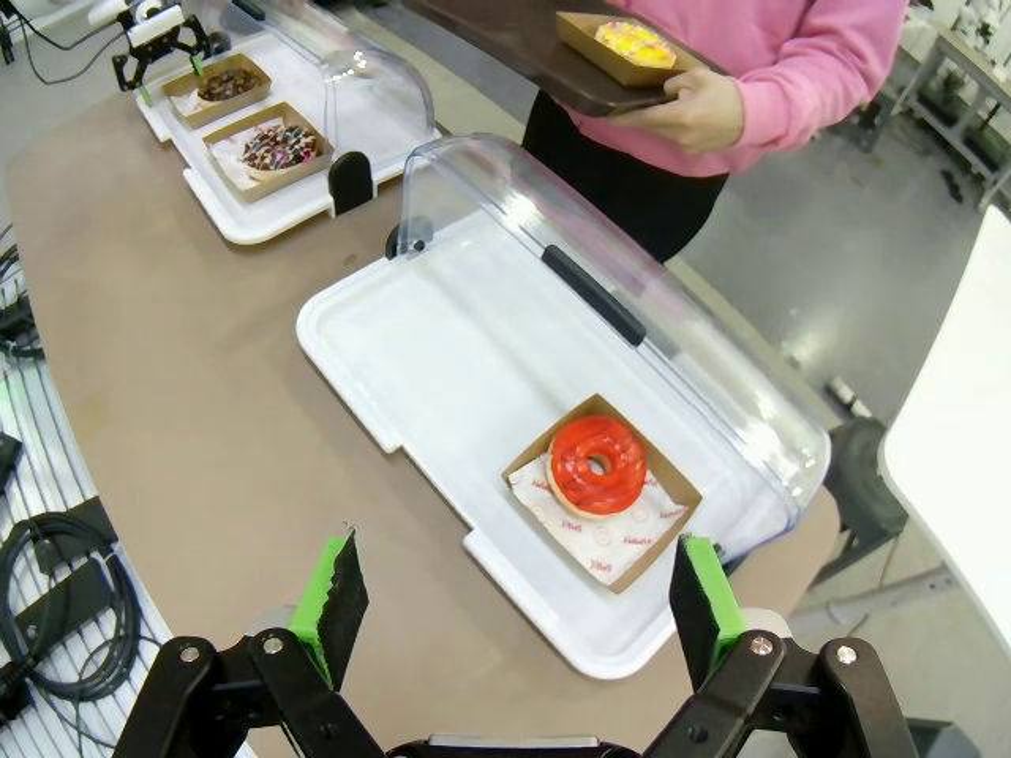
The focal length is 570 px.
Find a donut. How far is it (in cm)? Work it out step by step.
Position in the image: (594, 454)
Opposite edges: (597, 416), (597, 517)
Size in the image = 517 − 416 = 101 px
Physical size ≈ 9.2 cm
Distance from the camera = focal length × physical size / size in the image = 570 × 9.2 / 101 = 51.9 cm
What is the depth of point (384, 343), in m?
0.55
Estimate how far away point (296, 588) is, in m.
0.44
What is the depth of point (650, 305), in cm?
38.9
